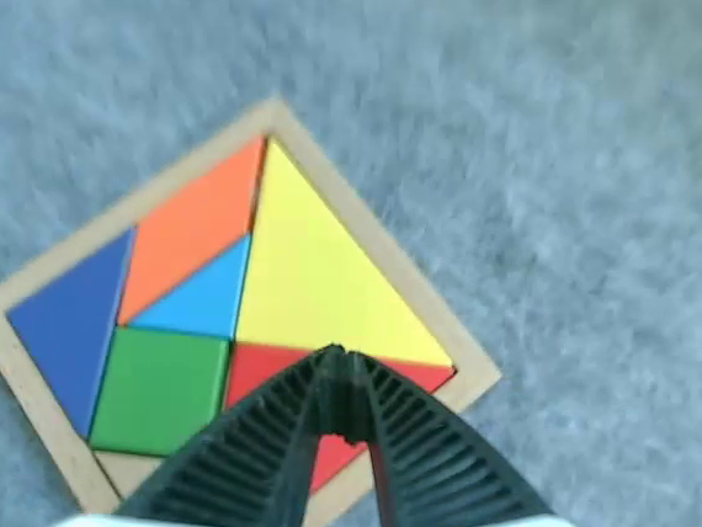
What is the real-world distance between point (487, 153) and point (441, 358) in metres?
0.077

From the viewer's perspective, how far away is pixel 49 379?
0.172m

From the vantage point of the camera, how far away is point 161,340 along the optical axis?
0.567ft

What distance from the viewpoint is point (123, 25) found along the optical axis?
0.210 meters

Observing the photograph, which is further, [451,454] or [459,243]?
[459,243]

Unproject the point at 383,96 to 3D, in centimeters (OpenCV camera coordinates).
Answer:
(1.2, -6.1, 20.2)

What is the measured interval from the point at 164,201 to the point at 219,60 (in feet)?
0.194

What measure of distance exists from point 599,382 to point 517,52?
12.2cm

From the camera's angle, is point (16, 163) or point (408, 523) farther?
point (16, 163)

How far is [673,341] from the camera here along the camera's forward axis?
7.00 inches

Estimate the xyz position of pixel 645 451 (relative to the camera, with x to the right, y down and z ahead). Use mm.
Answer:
(91, 58, 169)

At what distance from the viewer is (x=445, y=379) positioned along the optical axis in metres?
0.169

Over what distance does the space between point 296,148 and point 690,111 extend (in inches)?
5.69

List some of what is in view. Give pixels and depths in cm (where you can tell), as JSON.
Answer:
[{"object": "dark blue triangle", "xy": [73, 320], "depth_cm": 17.6}, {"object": "light blue triangle", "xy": [202, 301], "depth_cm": 17.5}, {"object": "square wooden tray", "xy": [375, 244], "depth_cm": 17.9}, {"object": "big yellow triangle", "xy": [306, 270], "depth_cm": 17.7}, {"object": "green square", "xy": [159, 387], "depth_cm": 17.0}, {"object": "red triangle", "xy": [255, 378]}]

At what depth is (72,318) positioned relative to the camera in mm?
176

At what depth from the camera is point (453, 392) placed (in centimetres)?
16.8

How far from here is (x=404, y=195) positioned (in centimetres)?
19.3

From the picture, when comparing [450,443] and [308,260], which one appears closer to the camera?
[450,443]
